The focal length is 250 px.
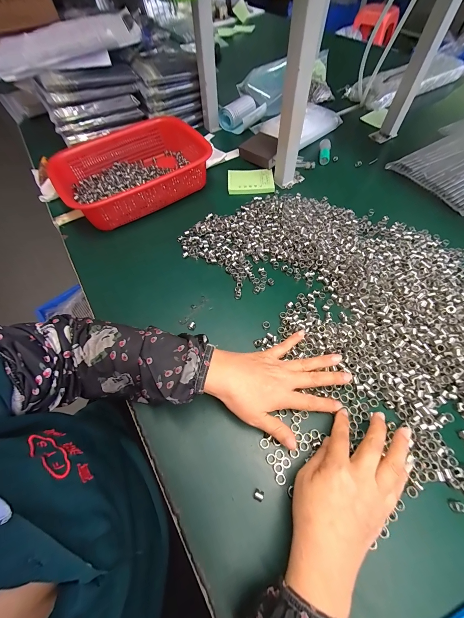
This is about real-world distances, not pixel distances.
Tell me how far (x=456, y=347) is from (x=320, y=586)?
30.3 cm

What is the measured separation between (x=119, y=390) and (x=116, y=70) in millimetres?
665

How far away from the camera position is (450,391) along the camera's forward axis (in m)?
0.313

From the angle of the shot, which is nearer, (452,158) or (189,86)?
(452,158)

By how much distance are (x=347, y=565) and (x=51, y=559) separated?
8.56 inches

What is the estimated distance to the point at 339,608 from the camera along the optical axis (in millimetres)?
191

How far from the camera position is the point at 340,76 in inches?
52.33

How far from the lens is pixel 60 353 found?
250 mm

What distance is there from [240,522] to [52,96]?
0.798 metres

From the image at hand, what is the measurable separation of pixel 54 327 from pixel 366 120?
875 mm

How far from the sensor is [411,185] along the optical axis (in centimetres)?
54.8

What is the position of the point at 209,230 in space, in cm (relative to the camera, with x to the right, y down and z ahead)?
(-4.1, -14.6, 46.8)

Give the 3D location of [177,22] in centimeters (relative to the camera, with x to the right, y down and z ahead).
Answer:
(-26.4, -138.4, 121.6)

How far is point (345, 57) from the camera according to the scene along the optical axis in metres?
1.317

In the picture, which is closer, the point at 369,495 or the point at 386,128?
the point at 369,495

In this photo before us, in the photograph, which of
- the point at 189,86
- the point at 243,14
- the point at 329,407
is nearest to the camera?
the point at 329,407

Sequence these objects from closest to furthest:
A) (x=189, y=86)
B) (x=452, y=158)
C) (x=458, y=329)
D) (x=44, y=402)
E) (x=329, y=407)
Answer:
(x=44, y=402) → (x=329, y=407) → (x=458, y=329) → (x=452, y=158) → (x=189, y=86)

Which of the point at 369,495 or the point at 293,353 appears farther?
the point at 293,353

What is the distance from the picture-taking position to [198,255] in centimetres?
44.4

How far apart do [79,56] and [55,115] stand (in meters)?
0.122

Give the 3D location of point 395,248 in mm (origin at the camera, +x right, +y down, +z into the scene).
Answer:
(282, -103, 437)

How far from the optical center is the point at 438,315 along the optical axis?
34.9cm

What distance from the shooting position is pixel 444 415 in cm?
30.1
